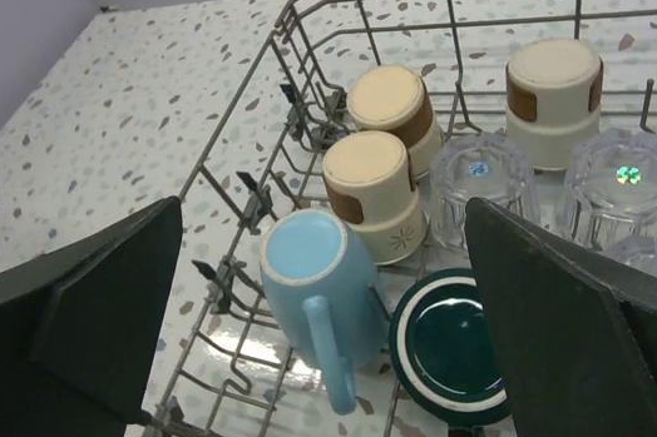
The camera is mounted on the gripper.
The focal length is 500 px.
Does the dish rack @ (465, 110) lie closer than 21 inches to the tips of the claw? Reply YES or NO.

YES

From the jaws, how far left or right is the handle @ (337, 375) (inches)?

right by 0.3 inches

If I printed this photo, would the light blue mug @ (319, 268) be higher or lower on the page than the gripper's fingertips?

lower

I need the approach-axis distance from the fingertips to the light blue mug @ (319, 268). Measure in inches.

2.1 inches

